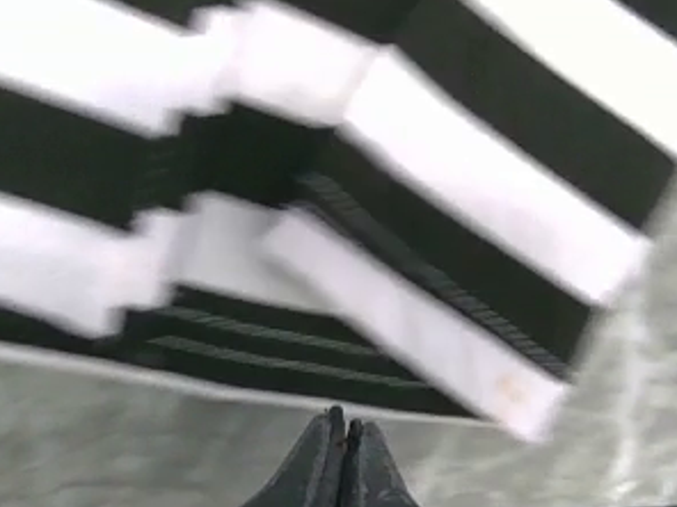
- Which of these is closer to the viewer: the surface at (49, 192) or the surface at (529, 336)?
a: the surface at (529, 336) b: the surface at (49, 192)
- b
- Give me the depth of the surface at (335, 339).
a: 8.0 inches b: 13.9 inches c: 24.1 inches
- a
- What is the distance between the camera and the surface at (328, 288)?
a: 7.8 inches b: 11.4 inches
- a
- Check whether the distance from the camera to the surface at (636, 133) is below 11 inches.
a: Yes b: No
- a
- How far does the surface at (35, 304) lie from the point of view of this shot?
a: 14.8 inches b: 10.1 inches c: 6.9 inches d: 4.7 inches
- c
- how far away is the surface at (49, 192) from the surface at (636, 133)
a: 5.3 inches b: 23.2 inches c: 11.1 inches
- a
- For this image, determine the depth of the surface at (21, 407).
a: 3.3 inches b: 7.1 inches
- b
